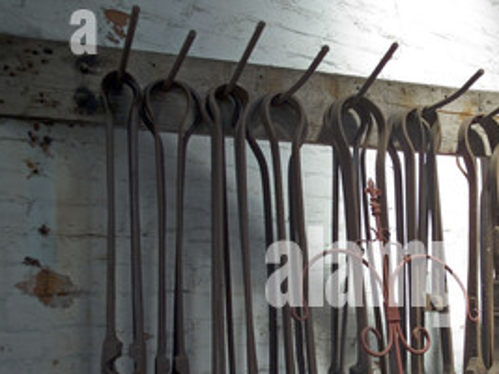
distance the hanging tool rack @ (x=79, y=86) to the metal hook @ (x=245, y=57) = 0.28 m
